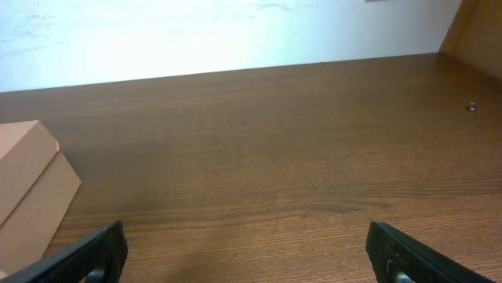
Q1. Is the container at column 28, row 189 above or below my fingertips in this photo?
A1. Above.

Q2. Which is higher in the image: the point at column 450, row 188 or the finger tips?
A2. The point at column 450, row 188.

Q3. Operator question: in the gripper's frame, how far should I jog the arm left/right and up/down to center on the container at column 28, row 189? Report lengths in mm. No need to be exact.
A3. Left by 215mm, down by 74mm.

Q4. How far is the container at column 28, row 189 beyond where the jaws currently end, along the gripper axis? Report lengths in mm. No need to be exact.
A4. 130mm.

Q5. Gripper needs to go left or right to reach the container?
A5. Left.

